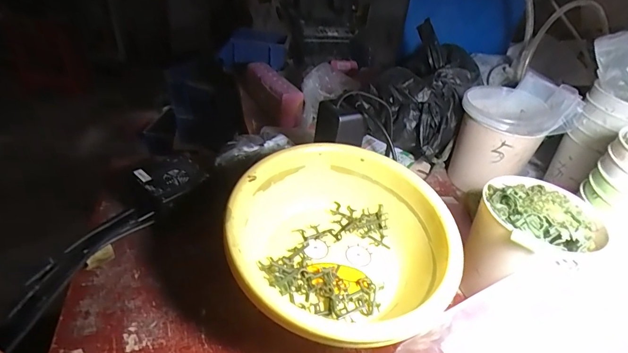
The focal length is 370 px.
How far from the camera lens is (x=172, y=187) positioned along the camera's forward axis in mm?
441

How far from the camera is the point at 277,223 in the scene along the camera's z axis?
1.394 feet

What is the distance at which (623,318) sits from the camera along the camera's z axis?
0.304 meters

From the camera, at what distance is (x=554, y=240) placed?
1.084ft

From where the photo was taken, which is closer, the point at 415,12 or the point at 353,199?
the point at 353,199

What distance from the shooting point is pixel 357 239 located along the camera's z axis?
1.442 ft

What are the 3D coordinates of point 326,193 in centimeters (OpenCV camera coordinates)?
(1.6, 2.2, 46.4)

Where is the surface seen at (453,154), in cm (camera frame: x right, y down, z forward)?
(22.4, -3.6, 59.0)

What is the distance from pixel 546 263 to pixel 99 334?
41.4cm

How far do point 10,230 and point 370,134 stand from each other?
168.6 cm

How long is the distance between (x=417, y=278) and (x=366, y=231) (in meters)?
0.085

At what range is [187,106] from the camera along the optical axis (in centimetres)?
121.8

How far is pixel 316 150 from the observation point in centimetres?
43.8

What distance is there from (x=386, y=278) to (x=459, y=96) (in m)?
0.306

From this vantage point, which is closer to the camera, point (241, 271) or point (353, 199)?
point (241, 271)

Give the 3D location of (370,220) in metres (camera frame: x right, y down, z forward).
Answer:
(0.070, 0.054, 0.453)

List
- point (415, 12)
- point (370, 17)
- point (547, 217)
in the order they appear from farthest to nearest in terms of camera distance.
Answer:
point (370, 17), point (415, 12), point (547, 217)

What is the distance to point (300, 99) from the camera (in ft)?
2.259

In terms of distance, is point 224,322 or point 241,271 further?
point 224,322

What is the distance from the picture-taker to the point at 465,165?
0.569 metres

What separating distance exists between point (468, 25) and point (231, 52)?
54.3 cm

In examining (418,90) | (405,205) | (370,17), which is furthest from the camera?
(370,17)

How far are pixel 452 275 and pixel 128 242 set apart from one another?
35.3 centimetres
